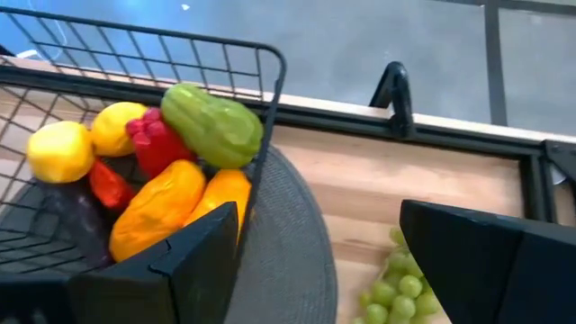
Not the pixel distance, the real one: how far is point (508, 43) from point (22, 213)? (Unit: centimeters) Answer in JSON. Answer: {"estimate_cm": 189.6}
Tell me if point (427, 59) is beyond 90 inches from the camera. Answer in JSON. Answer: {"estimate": false}
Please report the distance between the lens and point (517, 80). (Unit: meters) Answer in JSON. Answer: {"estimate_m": 1.370}
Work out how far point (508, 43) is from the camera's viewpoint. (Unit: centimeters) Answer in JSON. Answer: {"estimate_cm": 145.0}
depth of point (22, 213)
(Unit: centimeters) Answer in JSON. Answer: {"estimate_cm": 32.2}
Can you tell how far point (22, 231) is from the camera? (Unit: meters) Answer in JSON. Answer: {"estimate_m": 0.313}
